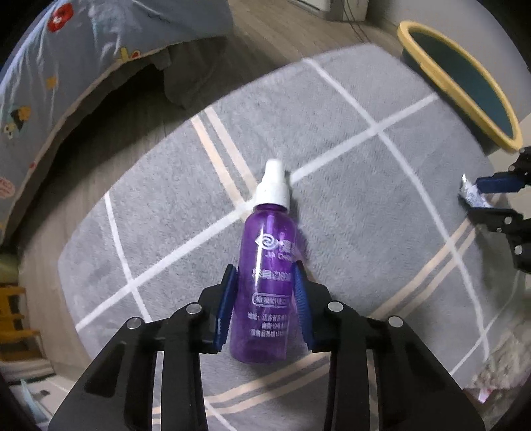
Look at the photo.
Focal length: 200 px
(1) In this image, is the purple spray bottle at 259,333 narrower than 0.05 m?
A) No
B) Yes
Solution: B
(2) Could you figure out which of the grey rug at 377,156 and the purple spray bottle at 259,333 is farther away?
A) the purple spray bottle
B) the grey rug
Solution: B
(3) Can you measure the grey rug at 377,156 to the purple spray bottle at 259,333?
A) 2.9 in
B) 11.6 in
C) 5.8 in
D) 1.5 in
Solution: C
